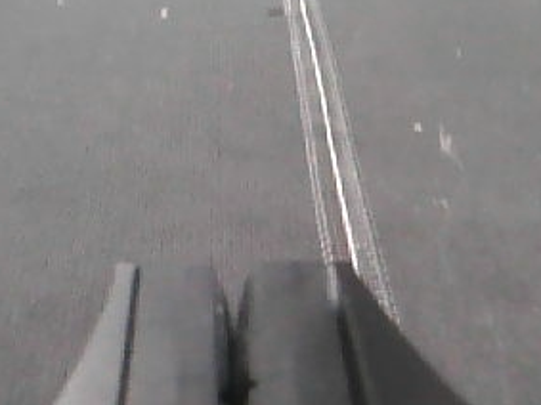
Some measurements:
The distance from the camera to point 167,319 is 101mm.
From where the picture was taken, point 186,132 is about 561mm away.
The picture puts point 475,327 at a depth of 415mm.
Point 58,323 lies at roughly 412mm from the camera.
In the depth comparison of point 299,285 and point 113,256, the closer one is point 299,285.
